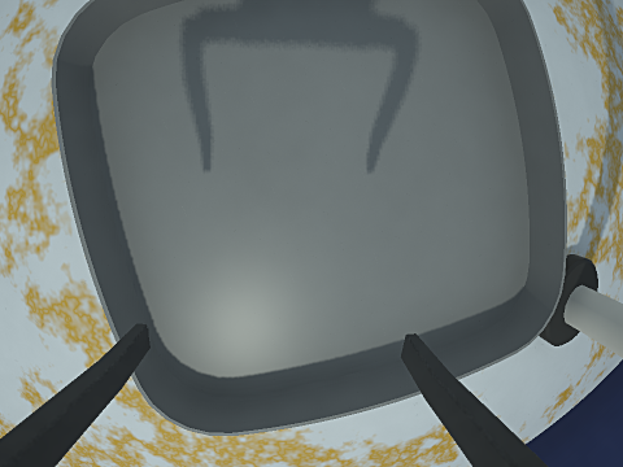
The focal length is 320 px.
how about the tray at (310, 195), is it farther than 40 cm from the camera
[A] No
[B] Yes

[A] No

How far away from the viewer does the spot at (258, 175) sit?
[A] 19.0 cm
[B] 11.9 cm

[A] 19.0 cm

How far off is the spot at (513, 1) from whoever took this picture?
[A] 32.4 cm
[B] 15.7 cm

[B] 15.7 cm

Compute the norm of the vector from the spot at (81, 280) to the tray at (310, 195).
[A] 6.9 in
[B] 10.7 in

[A] 6.9 in

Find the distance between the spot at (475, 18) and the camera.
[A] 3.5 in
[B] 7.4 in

[B] 7.4 in

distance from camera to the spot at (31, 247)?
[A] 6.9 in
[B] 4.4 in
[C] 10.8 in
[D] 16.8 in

[A] 6.9 in

